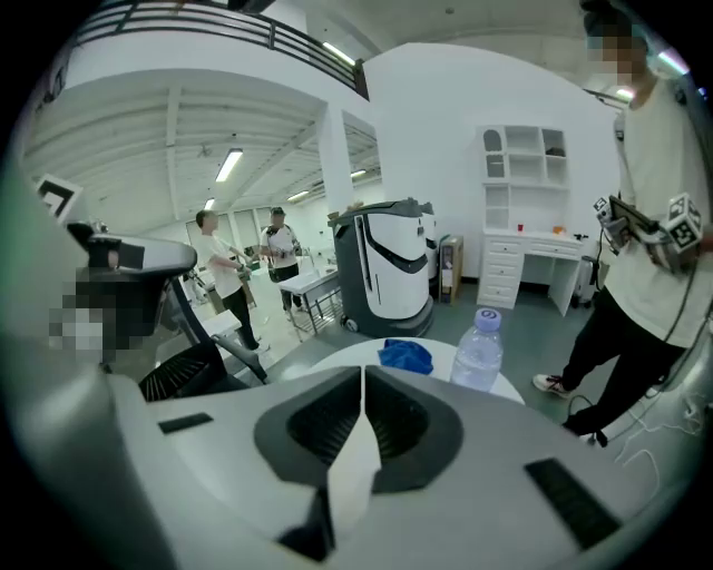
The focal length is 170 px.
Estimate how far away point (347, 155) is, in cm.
157.1
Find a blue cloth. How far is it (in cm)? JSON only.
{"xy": [407, 355], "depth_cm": 32.3}
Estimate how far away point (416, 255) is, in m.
1.120
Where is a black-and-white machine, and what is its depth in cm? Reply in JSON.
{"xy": [380, 241], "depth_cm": 107.0}
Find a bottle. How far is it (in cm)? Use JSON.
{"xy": [479, 356], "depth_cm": 17.4}
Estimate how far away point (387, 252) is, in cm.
107.7
